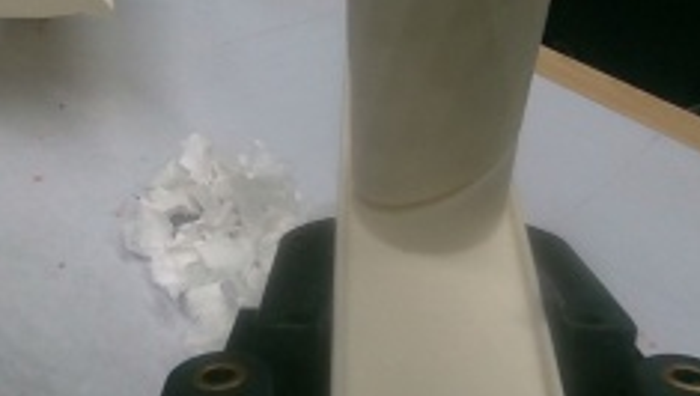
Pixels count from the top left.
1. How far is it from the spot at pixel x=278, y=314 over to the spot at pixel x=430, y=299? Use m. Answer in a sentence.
The direct distance between the spot at pixel x=278, y=314 and the spot at pixel x=430, y=299 works out to 0.020 m.
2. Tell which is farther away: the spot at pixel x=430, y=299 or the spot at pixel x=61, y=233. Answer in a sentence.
Out of the spot at pixel x=430, y=299 and the spot at pixel x=61, y=233, the one further from the camera is the spot at pixel x=61, y=233.
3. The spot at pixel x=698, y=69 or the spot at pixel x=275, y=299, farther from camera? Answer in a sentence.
Between the spot at pixel x=698, y=69 and the spot at pixel x=275, y=299, the object deeper in the scene is the spot at pixel x=698, y=69.
